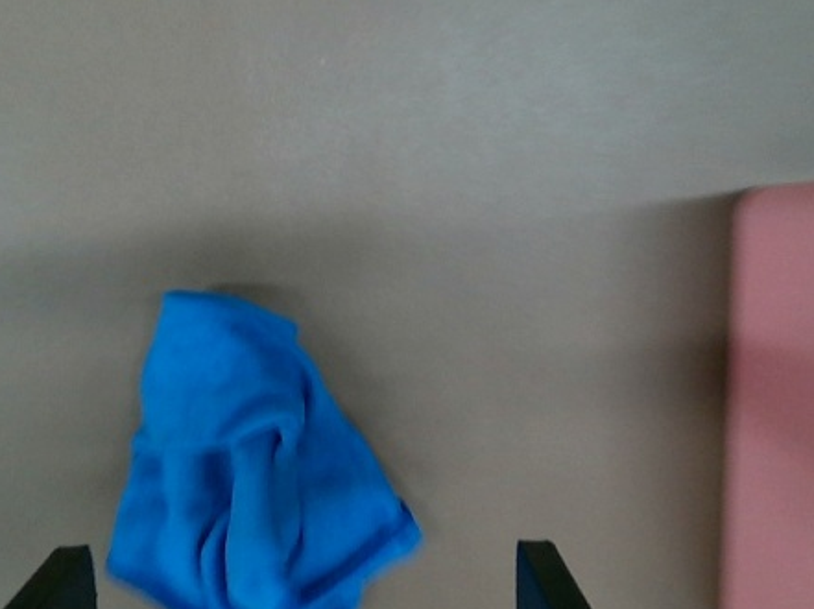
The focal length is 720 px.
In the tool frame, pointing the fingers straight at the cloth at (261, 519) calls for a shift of 20 millimeters left and 26 millimeters down.
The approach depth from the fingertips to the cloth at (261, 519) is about 79 millimeters.
